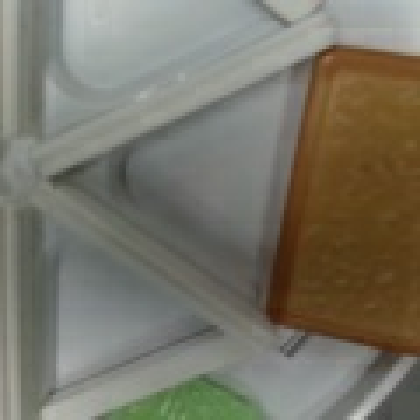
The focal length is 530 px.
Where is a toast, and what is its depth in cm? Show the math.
Pixel: (355, 197)
Edge pixels: (343, 50), (343, 337)
Size in pixels = 337 - 50 = 287 px
Physical size ≈ 8.2 cm
Depth = focal length · physical size / size in pixels = 530 · 8.2 / 287 = 15.1 cm
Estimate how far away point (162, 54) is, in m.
0.150
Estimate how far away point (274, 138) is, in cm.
15.7
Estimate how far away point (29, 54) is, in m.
0.143
